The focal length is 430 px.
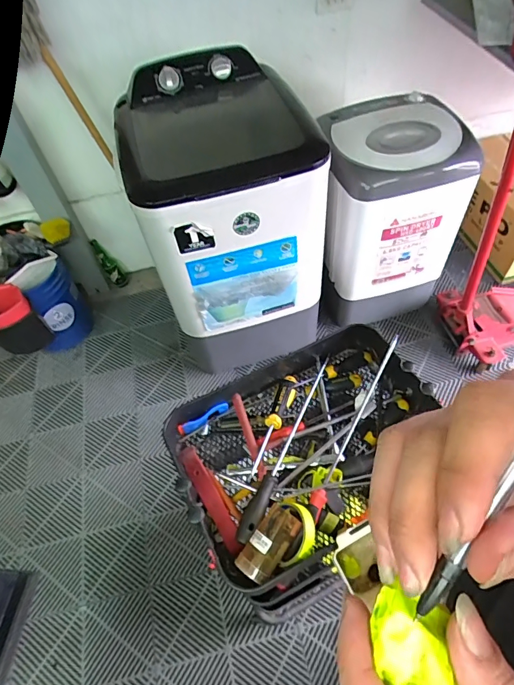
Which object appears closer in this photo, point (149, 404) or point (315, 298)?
point (315, 298)

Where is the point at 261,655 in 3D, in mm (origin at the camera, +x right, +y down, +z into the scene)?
(13, 842, 1143)

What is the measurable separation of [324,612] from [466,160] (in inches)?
51.82

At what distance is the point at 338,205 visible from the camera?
4.135 feet

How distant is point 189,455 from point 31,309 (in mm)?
1052

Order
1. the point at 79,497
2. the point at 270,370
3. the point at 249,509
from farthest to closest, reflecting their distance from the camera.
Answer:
the point at 79,497 → the point at 270,370 → the point at 249,509

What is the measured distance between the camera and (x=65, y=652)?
1.18 m

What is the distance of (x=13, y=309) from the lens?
141.1 centimetres

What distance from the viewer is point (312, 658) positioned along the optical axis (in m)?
1.13

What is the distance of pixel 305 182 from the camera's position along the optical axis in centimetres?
100.7

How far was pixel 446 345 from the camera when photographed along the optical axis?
5.318 feet

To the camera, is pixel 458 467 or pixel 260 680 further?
pixel 260 680

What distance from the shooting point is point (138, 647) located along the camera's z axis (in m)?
1.17

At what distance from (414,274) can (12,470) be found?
61.84 inches

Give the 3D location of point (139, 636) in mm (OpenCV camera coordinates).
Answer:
(-329, 823, 1191)

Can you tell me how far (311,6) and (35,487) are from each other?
183.2 cm

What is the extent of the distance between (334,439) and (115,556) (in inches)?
37.42

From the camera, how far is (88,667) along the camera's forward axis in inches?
45.48

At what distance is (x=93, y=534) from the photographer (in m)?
1.35

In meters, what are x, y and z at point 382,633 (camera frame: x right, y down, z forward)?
(0.046, 0.107, 0.156)

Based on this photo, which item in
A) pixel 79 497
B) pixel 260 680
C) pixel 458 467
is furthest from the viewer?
pixel 79 497

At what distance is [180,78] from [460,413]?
4.213ft

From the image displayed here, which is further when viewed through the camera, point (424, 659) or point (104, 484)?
point (104, 484)
